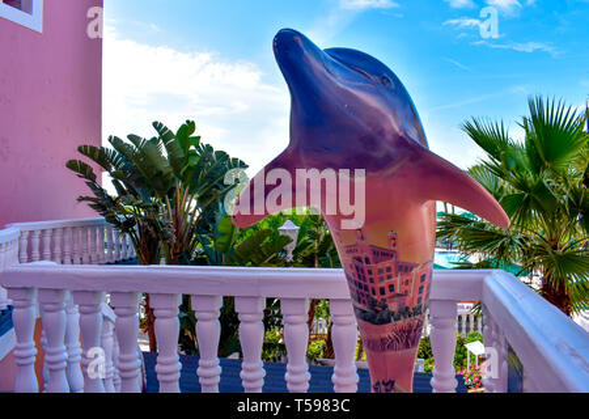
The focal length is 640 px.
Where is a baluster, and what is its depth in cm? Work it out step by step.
Position in the image: (55, 338)
Opposite edges: (51, 290), (58, 392)
Apparent span = sqrt((58 - 51)**2 + (392 - 290)**2) = 102 px
Actual span ~ 54.9 cm
Depth = focal length * actual span / apparent span = 640 * 54.9 / 102 = 344.5 cm
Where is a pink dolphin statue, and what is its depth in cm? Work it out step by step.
Position in the image: (381, 191)
Opposite edges: (305, 37), (410, 390)
Apparent span = sqrt((410 - 305)**2 + (390 - 37)**2) = 368 px
Actual span ~ 130.4 cm
Depth = focal length * actual span / apparent span = 640 * 130.4 / 368 = 226.8 cm
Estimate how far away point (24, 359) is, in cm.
348.1
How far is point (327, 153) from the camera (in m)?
2.205
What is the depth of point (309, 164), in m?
2.256
